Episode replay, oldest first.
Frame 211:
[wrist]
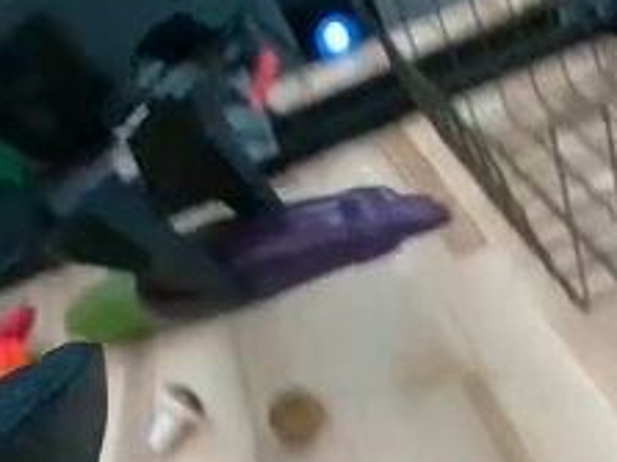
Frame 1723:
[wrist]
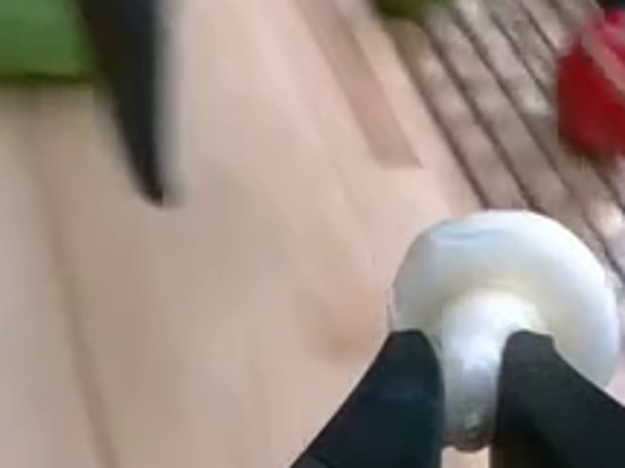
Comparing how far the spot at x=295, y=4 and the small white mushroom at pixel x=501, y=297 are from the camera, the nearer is the small white mushroom at pixel x=501, y=297.
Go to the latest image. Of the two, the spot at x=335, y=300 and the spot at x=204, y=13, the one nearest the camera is the spot at x=335, y=300.
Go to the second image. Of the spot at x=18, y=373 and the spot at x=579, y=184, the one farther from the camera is the spot at x=579, y=184.
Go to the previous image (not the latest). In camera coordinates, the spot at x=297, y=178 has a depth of 70 cm.
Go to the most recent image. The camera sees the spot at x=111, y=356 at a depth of 33 cm.
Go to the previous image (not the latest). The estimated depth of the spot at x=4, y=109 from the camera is 34 cm.
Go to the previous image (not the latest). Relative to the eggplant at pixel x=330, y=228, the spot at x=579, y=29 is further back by 37 cm.
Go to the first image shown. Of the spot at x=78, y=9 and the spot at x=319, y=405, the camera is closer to the spot at x=78, y=9.
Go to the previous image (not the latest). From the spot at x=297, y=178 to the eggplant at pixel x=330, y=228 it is 36 cm.
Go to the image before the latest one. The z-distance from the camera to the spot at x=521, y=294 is 49 cm.
